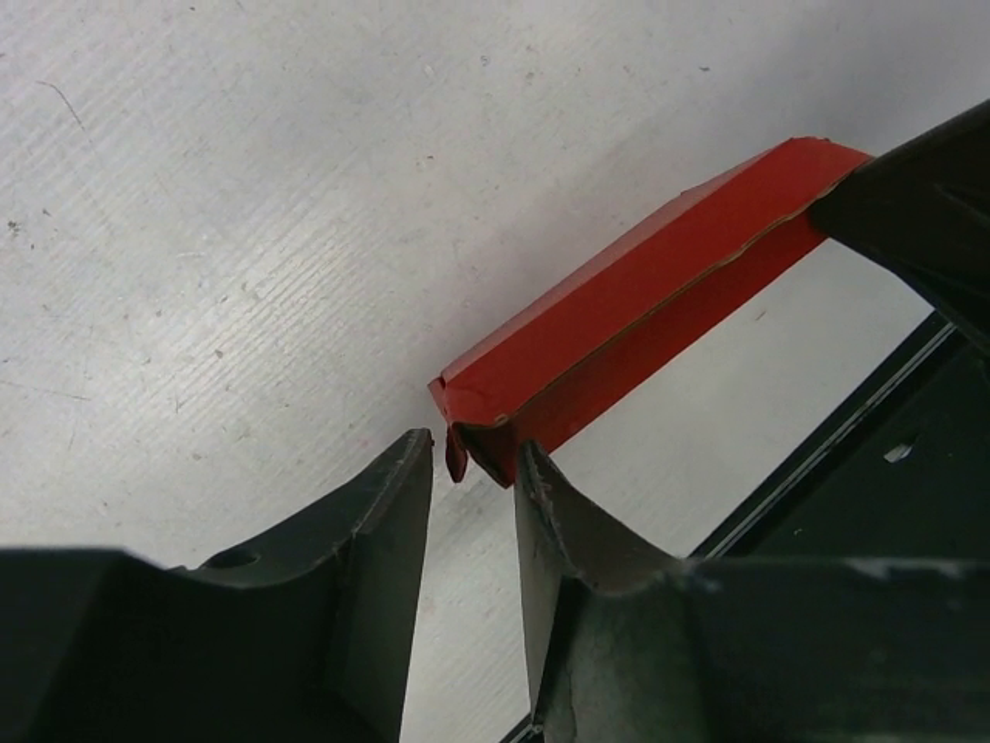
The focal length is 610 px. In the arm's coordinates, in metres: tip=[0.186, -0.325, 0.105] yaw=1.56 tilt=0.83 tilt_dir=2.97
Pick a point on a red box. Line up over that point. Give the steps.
Red box: pixel (573, 355)
Going straight down, the gripper lands at: (467, 442)
Gap right in the picture: about 0.025 m
Gap up in the picture: about 0.023 m
Picture right, in the arm's axes = (cos(yaw), sin(yaw)) = (cos(1.56), sin(1.56)) = (0.011, 1.000)
Picture up, in the arm's axes = (-sin(yaw), cos(yaw)) = (-1.000, 0.011)
Move = gap right * picture right + gap up * picture up = 0.025 * (0.011, 1.000) + 0.023 * (-1.000, 0.011) = (-0.023, 0.025) m
Target = tip + move = (0.186, -0.325) + (-0.023, 0.025) = (0.163, -0.300) m
Distance to move = sqrt((-0.023)^2 + 0.025^2) = 0.034 m
Lined up before the move (within 0.02 m)? 0.034 >= 0.02, so no
